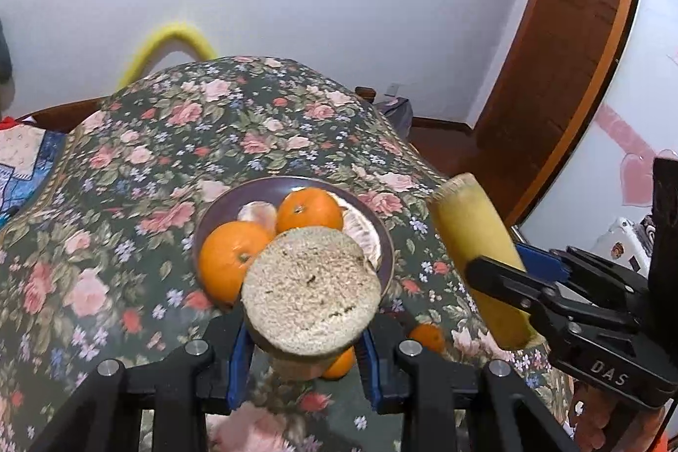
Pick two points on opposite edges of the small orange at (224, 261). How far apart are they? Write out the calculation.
Physical size: about 6.3 cm
Edge pixels: (207, 291), (249, 221)
Apparent size = sqrt((249 - 207)^2 + (291 - 221)^2) = 82 px
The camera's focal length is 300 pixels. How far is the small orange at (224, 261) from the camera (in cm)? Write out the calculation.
Distance = focal length * physical size / apparent size = 300 * 6.3 / 82 = 23.0 cm
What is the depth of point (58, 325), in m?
0.17
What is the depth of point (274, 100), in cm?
55.5
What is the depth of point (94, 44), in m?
0.96
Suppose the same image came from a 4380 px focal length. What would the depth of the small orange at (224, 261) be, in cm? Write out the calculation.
Distance = focal length * physical size / apparent size = 4380 * 6.3 / 82 = 336.5 cm
